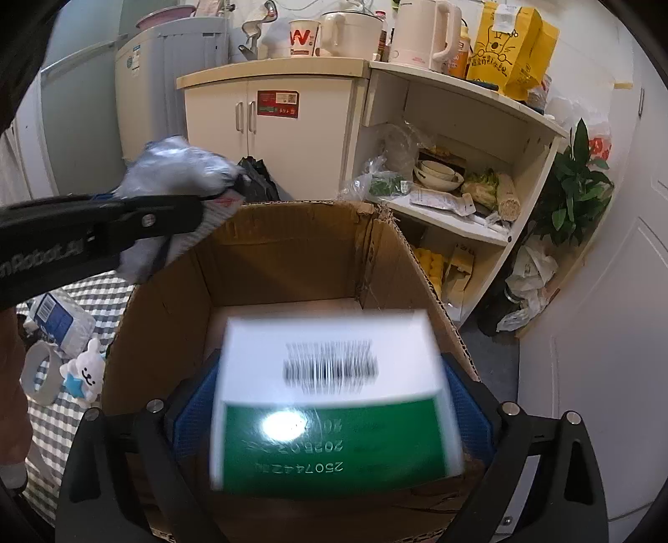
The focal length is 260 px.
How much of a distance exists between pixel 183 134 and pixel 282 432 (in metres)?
1.178

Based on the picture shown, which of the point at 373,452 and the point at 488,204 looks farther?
the point at 488,204

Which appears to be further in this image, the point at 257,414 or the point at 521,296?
the point at 521,296

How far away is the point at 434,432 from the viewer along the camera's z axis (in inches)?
2.89

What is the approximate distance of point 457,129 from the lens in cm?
72.8

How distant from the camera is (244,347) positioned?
0.094 m

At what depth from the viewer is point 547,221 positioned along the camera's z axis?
53.2cm

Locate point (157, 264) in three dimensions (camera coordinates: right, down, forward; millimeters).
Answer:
(-85, -8, 103)

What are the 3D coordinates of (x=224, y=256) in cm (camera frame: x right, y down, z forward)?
(-12.3, -2.7, 27.2)

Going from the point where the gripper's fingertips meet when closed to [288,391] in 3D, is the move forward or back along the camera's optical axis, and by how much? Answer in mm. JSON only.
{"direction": "back", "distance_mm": 45}

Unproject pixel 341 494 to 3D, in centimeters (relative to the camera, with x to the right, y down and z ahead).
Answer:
(0.2, 6.8, 6.1)

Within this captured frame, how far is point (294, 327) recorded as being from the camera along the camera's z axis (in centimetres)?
10.0

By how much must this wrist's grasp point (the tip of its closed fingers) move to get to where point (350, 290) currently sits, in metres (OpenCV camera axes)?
(0.021, -0.023, 0.217)

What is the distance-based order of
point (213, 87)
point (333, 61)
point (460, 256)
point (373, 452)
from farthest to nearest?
point (460, 256) → point (213, 87) → point (333, 61) → point (373, 452)

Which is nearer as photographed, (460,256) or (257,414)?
(257,414)

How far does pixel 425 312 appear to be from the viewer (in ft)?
0.619

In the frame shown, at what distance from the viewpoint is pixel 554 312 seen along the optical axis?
2.188 feet

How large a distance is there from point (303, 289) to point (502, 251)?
0.607m

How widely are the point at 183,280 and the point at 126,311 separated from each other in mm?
99

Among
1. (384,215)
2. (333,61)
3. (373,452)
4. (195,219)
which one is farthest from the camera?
(333,61)

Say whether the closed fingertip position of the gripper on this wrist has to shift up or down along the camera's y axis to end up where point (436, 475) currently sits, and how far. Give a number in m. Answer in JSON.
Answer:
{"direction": "down", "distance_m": 0.029}

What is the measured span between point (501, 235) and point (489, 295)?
382mm

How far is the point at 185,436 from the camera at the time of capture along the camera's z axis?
63 millimetres

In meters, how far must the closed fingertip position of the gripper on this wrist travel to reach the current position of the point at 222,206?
0.100

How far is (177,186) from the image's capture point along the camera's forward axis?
0.096 meters

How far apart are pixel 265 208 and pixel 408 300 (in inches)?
6.36

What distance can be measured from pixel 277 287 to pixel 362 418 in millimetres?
258
